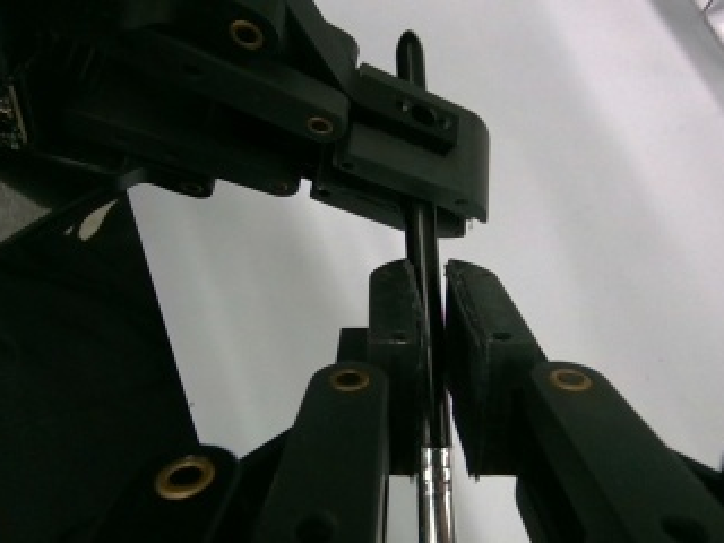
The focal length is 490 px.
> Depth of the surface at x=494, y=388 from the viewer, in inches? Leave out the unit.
3.1
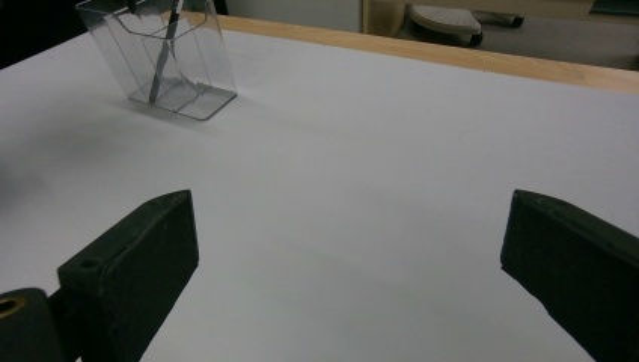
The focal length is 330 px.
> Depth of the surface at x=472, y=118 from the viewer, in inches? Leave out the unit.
12.1
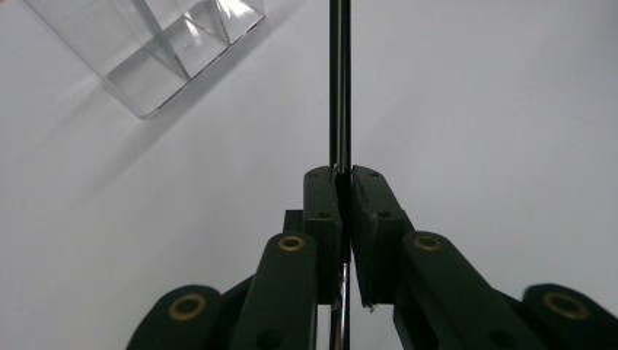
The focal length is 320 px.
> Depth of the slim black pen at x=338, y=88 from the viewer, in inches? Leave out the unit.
3.5
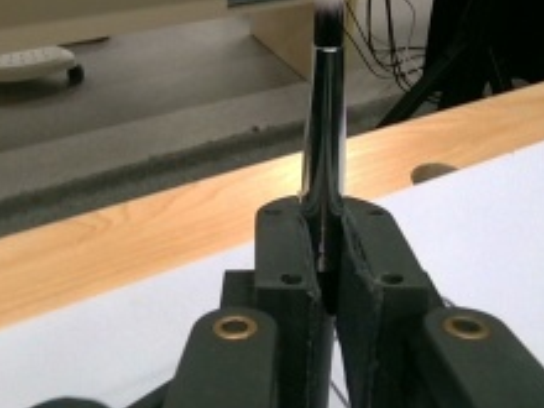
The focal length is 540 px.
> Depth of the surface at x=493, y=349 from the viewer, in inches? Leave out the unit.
2.6
